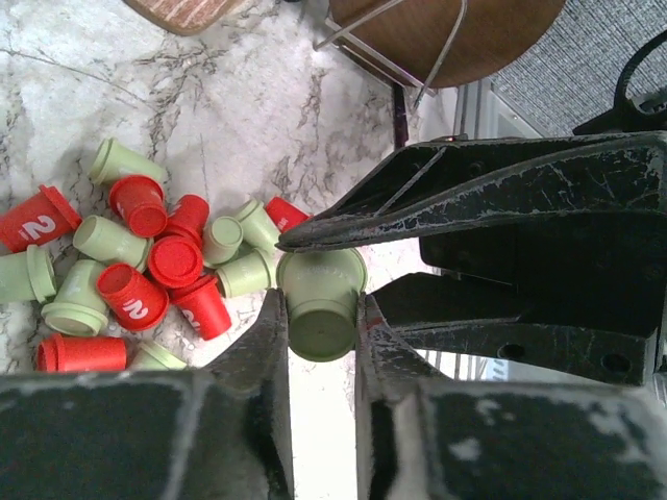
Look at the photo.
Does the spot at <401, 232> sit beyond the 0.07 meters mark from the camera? yes
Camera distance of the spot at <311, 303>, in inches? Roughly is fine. 5 inches
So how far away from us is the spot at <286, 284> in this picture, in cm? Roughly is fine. 15 centimeters
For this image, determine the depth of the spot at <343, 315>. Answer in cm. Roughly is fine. 12 centimeters
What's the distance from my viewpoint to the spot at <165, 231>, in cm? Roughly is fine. 29 centimeters
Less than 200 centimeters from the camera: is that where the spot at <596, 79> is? yes
